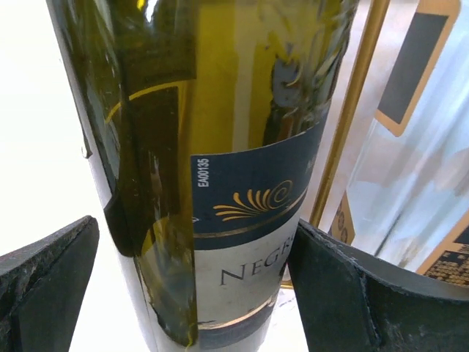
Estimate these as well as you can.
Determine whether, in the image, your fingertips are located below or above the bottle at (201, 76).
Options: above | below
below

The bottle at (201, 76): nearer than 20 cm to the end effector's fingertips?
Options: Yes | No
Yes

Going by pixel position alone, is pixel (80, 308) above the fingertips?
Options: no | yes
no

